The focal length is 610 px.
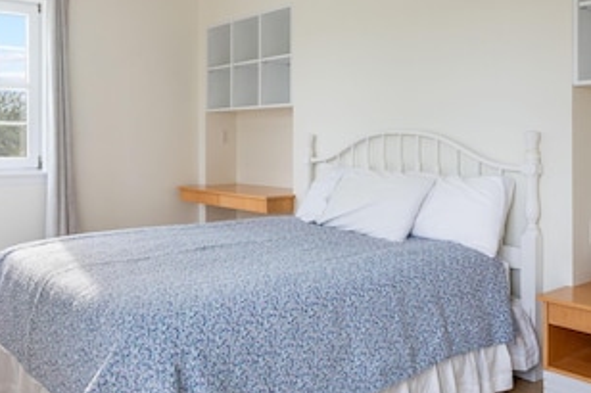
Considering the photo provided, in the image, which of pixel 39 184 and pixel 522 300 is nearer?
pixel 522 300

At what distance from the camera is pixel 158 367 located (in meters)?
1.66

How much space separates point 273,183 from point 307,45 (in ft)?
4.08

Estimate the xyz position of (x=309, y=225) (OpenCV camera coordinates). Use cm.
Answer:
(7, 16, 348)

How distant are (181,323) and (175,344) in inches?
2.9

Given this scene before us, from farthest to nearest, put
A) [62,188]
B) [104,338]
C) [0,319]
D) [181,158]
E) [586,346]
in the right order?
1. [181,158]
2. [62,188]
3. [586,346]
4. [0,319]
5. [104,338]

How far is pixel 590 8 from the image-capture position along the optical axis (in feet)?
9.30

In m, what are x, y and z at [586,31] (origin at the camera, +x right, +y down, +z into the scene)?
(1.29, -0.75, 2.84)

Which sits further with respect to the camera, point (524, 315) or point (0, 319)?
point (524, 315)

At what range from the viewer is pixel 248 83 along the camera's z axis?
4815 mm

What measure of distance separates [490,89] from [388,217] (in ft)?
2.75

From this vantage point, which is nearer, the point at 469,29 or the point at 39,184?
the point at 469,29

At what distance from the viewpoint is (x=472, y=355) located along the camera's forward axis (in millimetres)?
2739

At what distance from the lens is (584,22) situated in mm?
2828

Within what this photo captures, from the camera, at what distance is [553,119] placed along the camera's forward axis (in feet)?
9.60

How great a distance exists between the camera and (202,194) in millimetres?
4669

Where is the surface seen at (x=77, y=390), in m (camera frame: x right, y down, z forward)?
(-0.68, 0.60, 1.87)

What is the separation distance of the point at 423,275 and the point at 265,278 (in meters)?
0.73

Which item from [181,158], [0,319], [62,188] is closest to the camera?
[0,319]

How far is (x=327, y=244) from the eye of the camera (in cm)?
290

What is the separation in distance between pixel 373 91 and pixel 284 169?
1278 mm

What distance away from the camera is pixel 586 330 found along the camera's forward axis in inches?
103

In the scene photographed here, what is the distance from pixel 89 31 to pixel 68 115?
2.30ft
